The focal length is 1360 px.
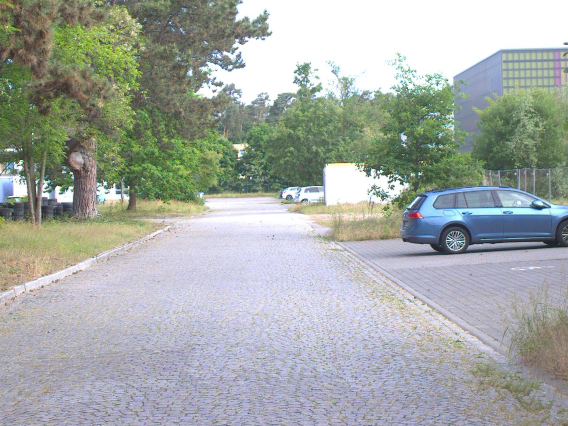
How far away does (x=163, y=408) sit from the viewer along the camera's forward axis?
9546 millimetres

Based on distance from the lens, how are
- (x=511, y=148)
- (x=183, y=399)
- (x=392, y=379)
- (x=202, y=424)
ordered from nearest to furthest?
(x=202, y=424) → (x=183, y=399) → (x=392, y=379) → (x=511, y=148)

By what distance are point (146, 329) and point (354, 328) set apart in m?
2.33

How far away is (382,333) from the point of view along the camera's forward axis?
580 inches

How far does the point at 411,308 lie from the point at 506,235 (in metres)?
12.6

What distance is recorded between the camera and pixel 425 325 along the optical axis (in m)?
15.9

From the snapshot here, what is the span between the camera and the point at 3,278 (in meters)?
21.8

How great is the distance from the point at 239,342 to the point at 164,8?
31738mm

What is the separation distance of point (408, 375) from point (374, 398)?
1.33 meters

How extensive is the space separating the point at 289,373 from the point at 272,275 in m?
13.2

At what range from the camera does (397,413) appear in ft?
30.3

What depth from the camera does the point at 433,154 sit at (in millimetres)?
41760

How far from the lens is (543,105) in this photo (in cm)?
7748

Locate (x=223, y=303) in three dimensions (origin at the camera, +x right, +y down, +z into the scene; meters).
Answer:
(-0.82, 1.23, 18.58)

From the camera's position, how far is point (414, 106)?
41.8m

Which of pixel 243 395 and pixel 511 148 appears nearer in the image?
pixel 243 395

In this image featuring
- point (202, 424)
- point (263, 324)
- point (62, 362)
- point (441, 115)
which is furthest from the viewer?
point (441, 115)

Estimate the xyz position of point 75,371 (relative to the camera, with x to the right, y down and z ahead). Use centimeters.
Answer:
(-181, 137, 1174)

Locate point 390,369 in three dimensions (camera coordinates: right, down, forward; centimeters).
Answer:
(92, 134, 1164)

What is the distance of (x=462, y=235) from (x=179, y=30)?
61.7ft

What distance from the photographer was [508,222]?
1200 inches

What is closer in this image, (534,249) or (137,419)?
(137,419)

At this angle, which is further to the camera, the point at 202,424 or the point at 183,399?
the point at 183,399
